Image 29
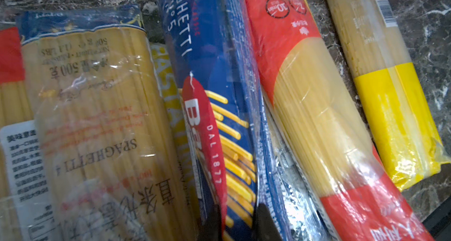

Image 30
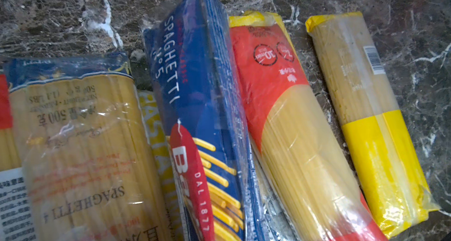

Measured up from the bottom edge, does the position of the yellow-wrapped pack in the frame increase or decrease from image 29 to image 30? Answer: decrease
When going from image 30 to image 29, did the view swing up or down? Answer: down
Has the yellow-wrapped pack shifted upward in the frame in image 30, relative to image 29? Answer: no
